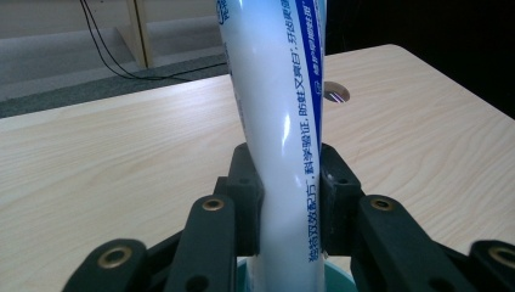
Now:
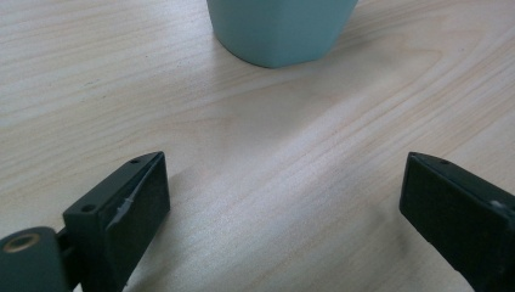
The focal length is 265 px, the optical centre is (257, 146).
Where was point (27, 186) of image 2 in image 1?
out of view
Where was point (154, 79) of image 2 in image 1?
out of view
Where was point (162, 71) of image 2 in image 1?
out of view
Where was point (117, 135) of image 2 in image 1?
out of view
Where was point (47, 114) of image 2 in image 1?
out of view
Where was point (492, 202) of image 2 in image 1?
on the gripper
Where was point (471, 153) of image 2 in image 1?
out of view
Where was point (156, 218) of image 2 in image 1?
on the gripper
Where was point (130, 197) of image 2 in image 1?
on the gripper
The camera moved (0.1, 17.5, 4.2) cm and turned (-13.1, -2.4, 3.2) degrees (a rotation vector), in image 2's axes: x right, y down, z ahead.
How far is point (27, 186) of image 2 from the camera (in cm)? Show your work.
Match in image 1: out of view, so can't triangulate
Estimated depth ≈ 9.8 cm
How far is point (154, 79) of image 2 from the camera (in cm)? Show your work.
Match in image 1: out of view, so can't triangulate
Estimated depth ≈ 12.7 cm
